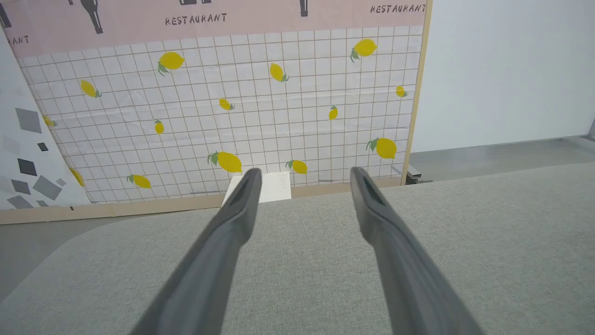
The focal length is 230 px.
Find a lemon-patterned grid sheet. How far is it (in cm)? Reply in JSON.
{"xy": [178, 112], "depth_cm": 73.9}
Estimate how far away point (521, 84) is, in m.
0.99
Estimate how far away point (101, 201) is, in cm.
86.3
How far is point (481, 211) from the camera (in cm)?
28.8
